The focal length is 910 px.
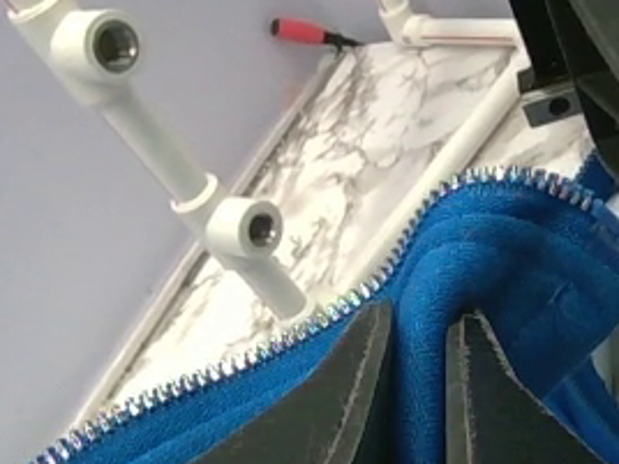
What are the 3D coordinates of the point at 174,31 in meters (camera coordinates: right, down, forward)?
(-0.125, -0.191, 0.890)

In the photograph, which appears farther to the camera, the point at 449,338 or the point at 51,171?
the point at 51,171

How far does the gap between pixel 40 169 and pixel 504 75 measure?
40.4 centimetres

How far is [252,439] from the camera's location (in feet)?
0.307

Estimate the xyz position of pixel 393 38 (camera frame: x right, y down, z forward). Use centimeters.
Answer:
(9.0, -20.7, 96.0)

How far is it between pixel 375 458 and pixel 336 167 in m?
0.785

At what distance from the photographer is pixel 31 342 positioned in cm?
78.3

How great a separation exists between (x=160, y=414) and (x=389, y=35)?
0.909 metres

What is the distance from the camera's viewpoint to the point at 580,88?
0.702 ft

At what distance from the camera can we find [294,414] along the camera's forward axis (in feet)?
0.327

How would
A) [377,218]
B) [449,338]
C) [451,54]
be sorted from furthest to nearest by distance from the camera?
[451,54]
[377,218]
[449,338]

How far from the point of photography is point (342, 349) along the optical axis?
0.405ft

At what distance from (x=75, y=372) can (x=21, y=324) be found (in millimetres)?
67

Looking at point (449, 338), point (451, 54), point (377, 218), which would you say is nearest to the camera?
point (449, 338)

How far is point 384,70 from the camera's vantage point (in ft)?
3.137

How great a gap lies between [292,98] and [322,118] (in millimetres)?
81

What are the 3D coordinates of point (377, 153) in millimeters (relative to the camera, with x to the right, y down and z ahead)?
(65, -74, 853)

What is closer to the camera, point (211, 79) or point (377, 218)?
point (377, 218)

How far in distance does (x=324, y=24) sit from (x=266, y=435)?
996 mm

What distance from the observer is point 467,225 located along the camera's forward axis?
0.474 feet

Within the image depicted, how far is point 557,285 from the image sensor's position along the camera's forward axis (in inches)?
5.78

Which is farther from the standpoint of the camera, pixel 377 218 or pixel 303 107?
pixel 303 107

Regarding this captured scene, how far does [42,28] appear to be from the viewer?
504mm
